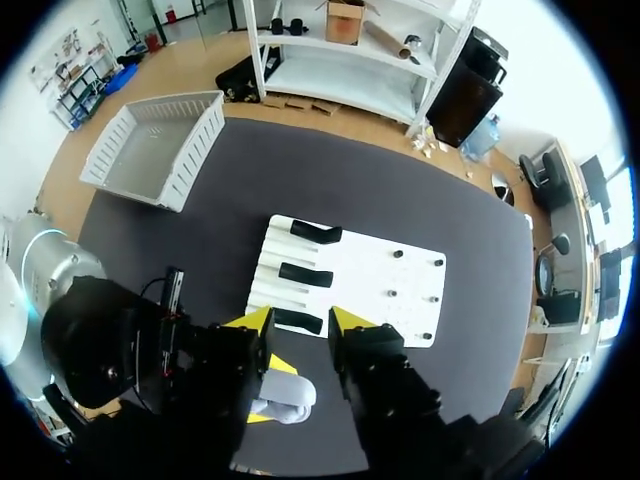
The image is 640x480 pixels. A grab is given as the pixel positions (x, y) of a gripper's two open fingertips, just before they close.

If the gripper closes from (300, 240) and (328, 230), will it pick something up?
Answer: No

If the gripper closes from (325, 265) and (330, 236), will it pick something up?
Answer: No

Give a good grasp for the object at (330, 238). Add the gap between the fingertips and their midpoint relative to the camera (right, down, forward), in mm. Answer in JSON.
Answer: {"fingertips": [[311, 249], [317, 221]], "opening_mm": 42, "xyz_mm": [11, 3, 298]}

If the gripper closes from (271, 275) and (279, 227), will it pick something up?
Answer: No

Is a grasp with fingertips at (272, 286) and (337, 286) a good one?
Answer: No

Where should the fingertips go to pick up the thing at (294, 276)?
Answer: [[301, 291], [308, 261]]

